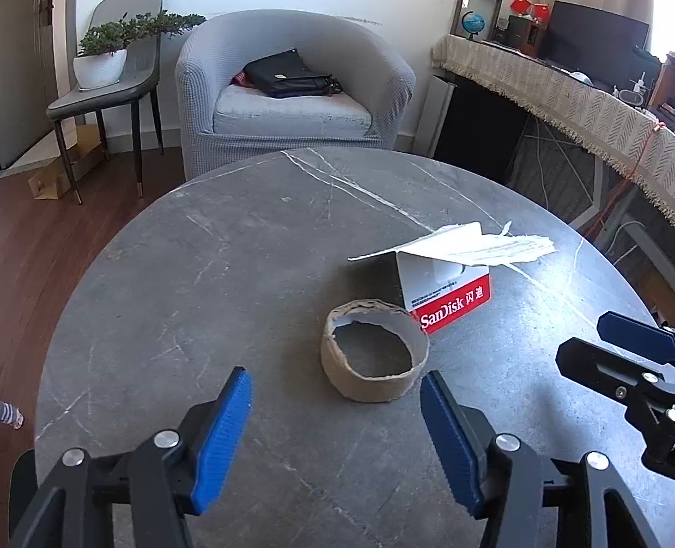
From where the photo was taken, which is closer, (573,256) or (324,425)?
(324,425)

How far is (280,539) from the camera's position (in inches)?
3.70

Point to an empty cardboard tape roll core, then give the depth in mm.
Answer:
(375, 350), 164 mm

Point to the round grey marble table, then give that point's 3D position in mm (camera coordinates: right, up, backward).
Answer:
(238, 266), at (-58, 4, -192)

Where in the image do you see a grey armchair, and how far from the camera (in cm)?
(292, 80), 98.4 cm

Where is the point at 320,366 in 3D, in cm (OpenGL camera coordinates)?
(-0.8, -4.3, -15.3)

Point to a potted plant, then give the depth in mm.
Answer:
[108, 54], 767 mm

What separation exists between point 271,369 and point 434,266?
0.099 metres

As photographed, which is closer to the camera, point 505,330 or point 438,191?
point 505,330

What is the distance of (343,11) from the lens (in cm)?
113.8

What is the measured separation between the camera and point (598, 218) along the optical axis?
904 mm

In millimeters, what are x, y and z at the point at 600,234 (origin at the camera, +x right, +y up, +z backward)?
(923, 150, -903)

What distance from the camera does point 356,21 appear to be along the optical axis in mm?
1179

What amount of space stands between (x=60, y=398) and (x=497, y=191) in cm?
40.9

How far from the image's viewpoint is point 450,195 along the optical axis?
0.983 feet

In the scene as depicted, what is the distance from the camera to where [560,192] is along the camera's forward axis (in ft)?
4.027

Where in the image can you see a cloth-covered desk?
(609, 114)

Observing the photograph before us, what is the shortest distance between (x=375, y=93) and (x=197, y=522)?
1082 millimetres

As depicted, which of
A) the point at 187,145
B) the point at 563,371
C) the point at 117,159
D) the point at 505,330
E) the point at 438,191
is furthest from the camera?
the point at 117,159

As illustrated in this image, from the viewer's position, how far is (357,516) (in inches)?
4.12

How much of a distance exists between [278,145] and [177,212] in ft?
2.589

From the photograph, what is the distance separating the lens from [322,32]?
1.078m
